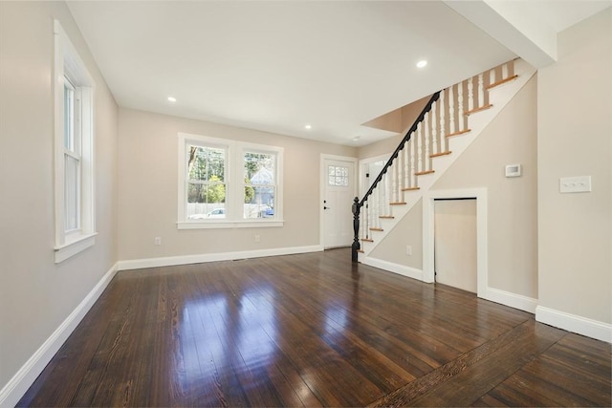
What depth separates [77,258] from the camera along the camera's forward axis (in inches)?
79.8

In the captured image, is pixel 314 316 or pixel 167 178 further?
pixel 167 178

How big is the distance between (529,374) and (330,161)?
4653 millimetres

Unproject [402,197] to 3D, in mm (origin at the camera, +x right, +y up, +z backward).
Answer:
(1419, 99, -3527)

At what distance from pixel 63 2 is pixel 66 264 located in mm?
1923

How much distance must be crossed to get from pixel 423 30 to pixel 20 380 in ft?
11.4

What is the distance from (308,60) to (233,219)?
116 inches

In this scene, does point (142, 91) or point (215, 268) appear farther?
point (215, 268)

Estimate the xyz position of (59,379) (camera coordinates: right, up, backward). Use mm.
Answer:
(-1376, -983, -1335)

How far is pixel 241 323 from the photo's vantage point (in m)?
1.99

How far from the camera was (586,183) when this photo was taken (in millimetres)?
1829

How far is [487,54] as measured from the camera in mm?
2311

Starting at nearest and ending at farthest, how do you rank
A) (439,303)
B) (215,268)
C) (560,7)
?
(560,7) → (439,303) → (215,268)

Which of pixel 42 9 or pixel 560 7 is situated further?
pixel 560 7

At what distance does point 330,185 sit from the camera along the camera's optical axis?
5.59 meters

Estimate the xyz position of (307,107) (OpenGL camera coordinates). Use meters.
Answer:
(0.02, 1.44, -3.55)

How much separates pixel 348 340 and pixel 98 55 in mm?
3466

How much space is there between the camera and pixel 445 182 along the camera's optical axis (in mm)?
2963

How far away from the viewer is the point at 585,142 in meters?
1.84

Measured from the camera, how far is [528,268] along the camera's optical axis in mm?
2256

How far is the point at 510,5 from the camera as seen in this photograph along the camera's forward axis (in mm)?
1625

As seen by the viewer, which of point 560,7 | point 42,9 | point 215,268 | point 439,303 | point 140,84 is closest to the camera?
point 42,9

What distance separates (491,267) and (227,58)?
3.47 meters
